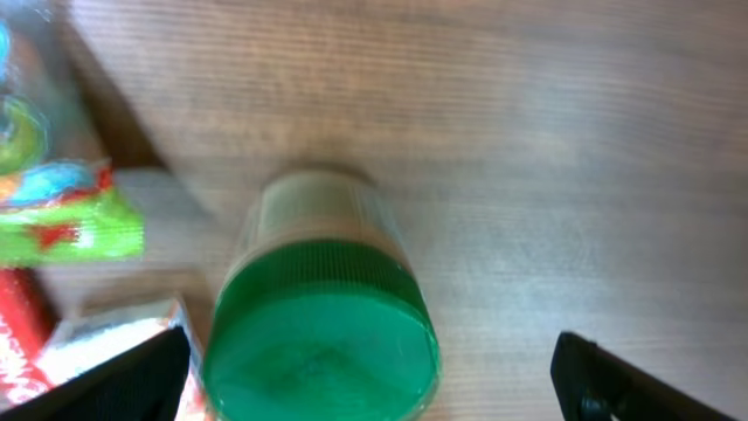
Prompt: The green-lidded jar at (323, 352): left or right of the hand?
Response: Left.

